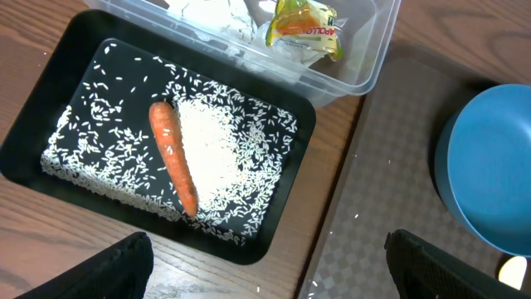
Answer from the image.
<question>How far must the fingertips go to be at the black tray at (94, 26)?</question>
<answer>32 cm.</answer>
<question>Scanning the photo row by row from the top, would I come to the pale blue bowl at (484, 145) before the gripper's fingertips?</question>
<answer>Yes.</answer>
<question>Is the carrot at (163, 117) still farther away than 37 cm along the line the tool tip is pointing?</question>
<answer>No.</answer>
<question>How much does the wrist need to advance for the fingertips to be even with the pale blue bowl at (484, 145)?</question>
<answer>26 cm.</answer>
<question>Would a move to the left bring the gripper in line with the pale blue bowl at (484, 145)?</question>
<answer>No.</answer>
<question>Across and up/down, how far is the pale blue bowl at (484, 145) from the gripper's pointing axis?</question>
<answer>Right: 29 cm; down: 8 cm.</answer>
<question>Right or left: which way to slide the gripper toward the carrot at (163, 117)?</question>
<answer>Left.</answer>
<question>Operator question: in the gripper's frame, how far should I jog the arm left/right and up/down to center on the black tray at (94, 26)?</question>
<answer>Left: 19 cm; up: 7 cm.</answer>
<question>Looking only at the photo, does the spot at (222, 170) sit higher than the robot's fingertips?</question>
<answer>Yes.</answer>
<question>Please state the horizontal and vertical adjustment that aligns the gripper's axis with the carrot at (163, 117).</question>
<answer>Left: 11 cm; down: 2 cm.</answer>
